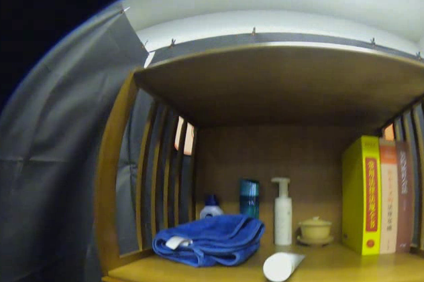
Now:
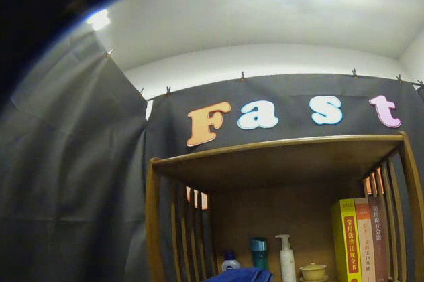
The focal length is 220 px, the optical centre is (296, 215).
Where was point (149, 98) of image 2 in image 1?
[151, 50]
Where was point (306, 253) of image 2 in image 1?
[307, 205]
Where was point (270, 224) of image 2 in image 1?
[268, 167]
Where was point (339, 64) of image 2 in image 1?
[357, 34]
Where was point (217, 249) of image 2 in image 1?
[197, 194]
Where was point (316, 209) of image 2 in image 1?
[324, 155]
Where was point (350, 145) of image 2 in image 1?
[384, 66]
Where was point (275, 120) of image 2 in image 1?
hidden
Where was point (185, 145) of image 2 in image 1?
hidden
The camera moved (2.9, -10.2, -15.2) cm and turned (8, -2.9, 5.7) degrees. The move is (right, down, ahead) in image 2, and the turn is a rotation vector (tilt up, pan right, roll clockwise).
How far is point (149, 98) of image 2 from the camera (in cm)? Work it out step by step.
Same point in image 1: (151, 50)
Lens distortion: too large to triangulate
Depth ≈ 139.7 cm
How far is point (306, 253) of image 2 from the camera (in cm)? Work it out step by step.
Same point in image 1: (307, 205)
Lens distortion: too large to triangulate
Depth ≈ 80.7 cm
